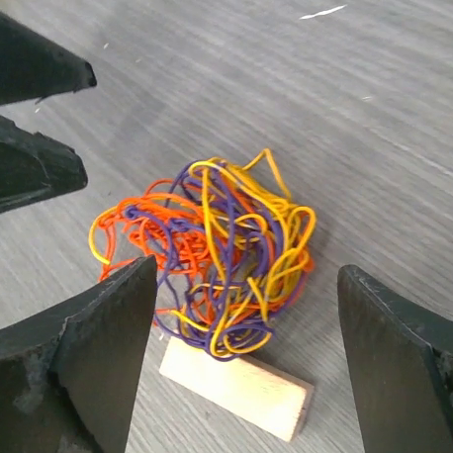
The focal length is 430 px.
the small tan block seen at column 261, row 394 grasp width: 2.7 centimetres.
depth at the small tan block seen at column 261, row 394: 19.5 centimetres.
longest side of the small tan block seen at column 261, row 394: 7.6 centimetres.
